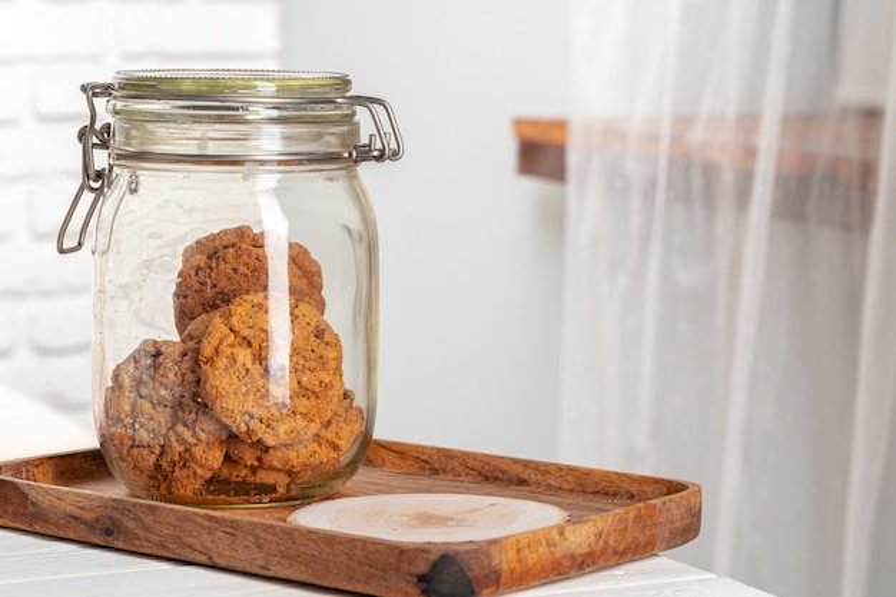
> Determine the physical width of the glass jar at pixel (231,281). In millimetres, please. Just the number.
112
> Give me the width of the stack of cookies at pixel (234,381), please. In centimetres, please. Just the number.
10.9
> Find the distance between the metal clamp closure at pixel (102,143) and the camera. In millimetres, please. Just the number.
871
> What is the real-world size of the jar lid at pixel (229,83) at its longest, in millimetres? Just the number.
93
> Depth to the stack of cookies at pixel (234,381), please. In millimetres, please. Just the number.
804
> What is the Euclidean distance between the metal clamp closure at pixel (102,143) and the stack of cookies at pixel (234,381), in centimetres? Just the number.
13.3
